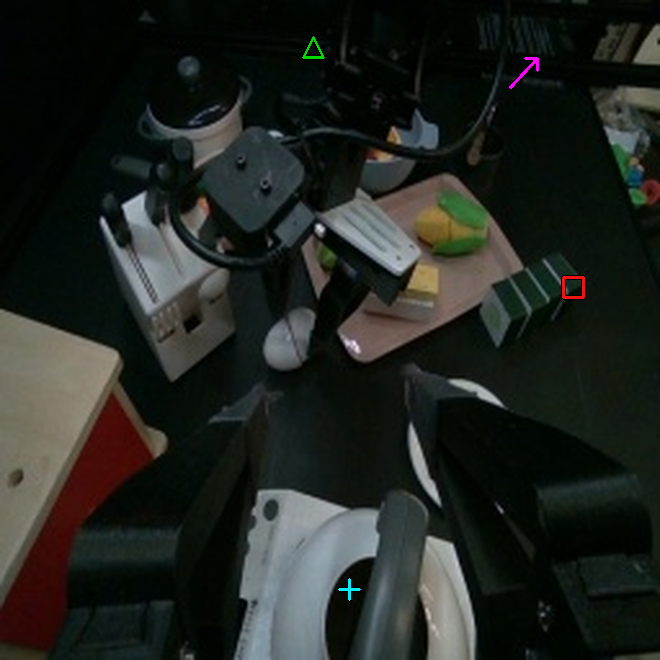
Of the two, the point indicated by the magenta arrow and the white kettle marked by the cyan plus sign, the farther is the point indicated by the magenta arrow.
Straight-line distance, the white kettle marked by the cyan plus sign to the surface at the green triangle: six hundred seventy-two millimetres.
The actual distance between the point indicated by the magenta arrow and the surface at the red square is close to four hundred forty-four millimetres.
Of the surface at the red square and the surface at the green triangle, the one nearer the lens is the surface at the red square.
